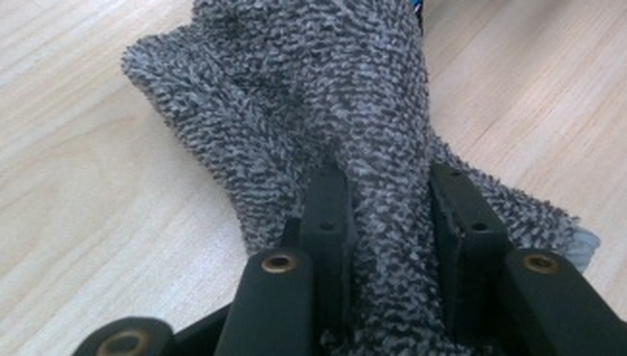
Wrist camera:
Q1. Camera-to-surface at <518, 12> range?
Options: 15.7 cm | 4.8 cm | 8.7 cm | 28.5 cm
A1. 15.7 cm

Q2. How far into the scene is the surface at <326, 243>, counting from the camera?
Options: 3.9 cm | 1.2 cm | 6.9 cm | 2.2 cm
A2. 6.9 cm

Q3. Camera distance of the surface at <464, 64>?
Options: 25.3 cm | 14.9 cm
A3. 14.9 cm

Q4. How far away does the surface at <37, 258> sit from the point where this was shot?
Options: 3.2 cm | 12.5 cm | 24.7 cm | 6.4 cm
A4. 12.5 cm

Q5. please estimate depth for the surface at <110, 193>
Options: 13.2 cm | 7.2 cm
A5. 13.2 cm

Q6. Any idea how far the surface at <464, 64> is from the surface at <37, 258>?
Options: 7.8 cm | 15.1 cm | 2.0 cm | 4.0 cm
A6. 15.1 cm

